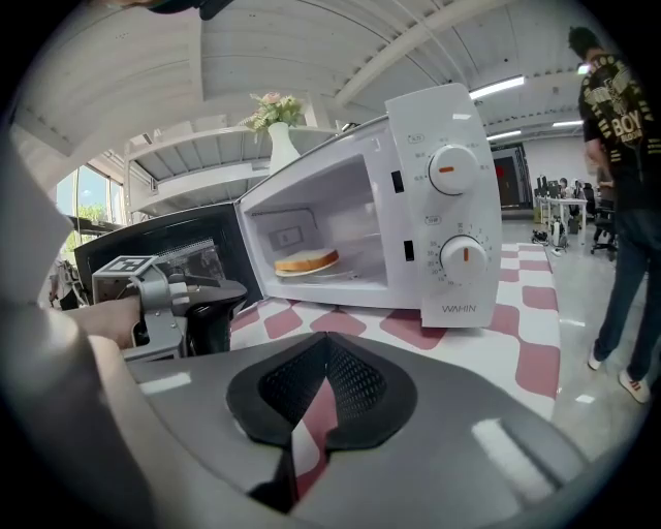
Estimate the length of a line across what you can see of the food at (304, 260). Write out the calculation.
Real size ≈ 14.6 cm
Endpoints: (274, 264), (338, 257)
Apparent size = √((338 - 274)² + (264 - 257)²) = 64 px
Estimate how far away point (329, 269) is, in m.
0.344
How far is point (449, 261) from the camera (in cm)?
11.2
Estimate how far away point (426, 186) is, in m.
0.116
